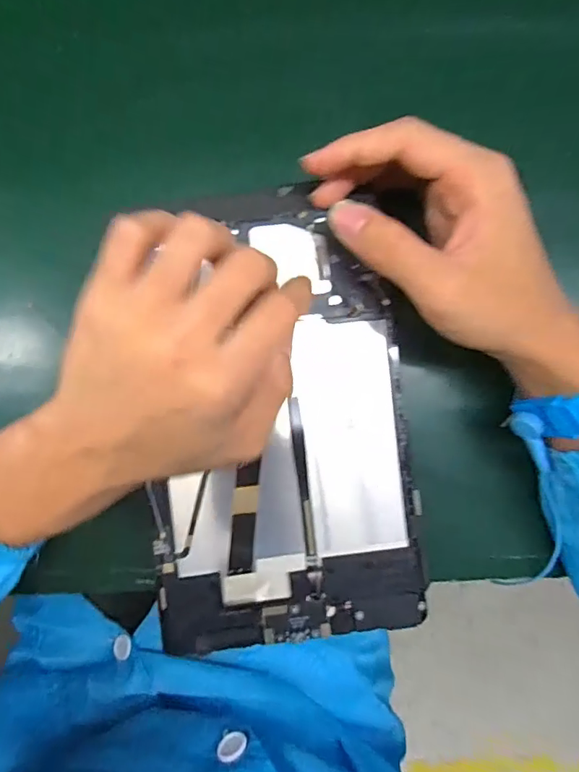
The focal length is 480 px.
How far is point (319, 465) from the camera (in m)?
0.267
